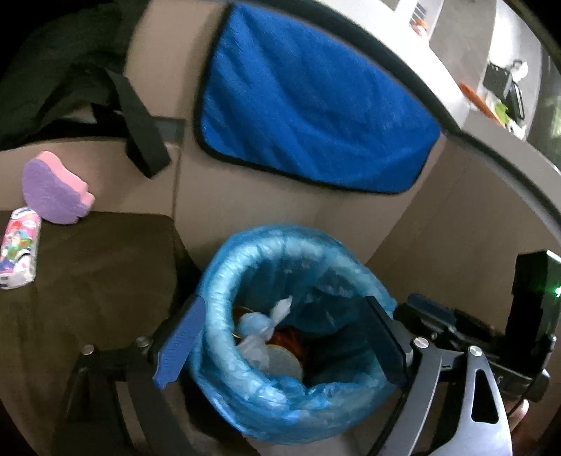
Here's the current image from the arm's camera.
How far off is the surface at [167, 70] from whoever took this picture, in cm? About 13.3 cm from the camera.
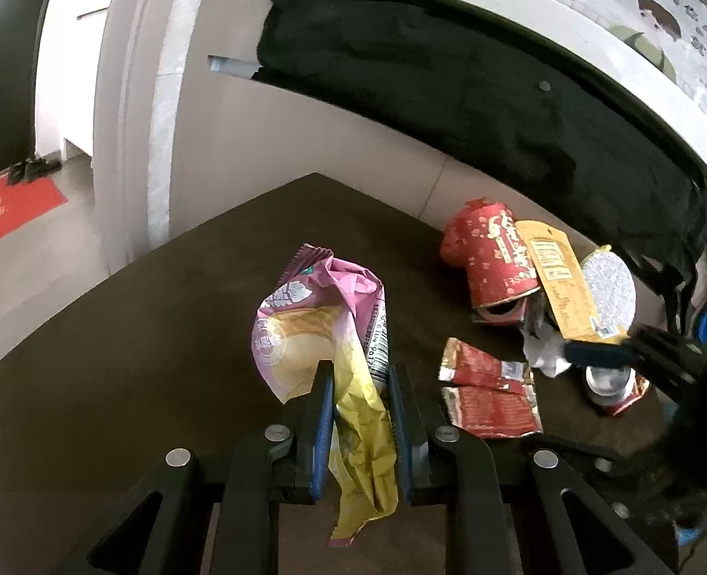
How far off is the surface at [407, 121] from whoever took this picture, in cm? About 35.2 cm from the camera.
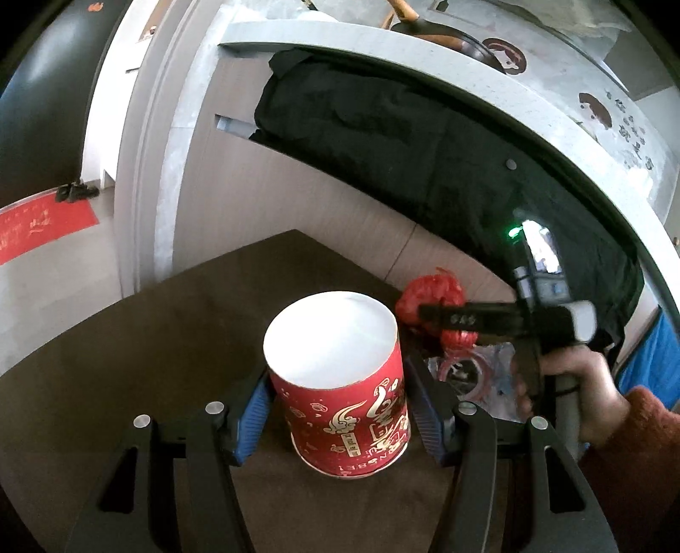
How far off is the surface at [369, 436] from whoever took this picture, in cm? About 9.5 cm from the camera.
